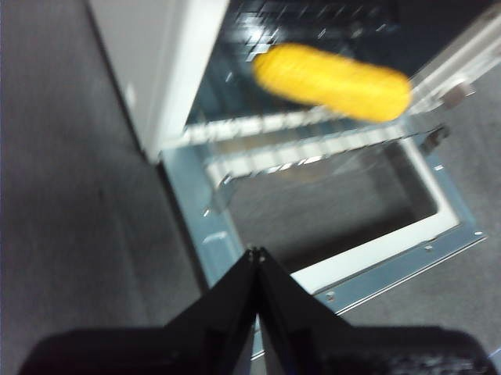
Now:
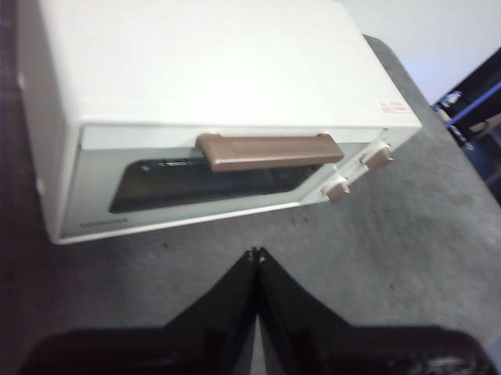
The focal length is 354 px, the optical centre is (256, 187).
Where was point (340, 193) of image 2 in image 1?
[456, 97]
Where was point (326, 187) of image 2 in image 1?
[441, 91]
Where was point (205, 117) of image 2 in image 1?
out of view
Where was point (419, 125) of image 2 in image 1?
out of view
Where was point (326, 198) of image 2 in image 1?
[436, 105]
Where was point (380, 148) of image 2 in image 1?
out of view
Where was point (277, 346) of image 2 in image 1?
on the gripper
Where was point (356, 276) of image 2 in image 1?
[467, 198]
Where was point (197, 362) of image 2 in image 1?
on the gripper
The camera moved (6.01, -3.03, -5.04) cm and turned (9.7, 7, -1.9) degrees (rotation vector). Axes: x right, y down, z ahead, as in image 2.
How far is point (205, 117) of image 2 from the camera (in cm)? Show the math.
In image 1: out of view, so can't triangulate
Estimated depth ≈ 24.3 cm
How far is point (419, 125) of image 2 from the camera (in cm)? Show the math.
In image 1: out of view, so can't triangulate
Estimated depth ≈ 39.9 cm
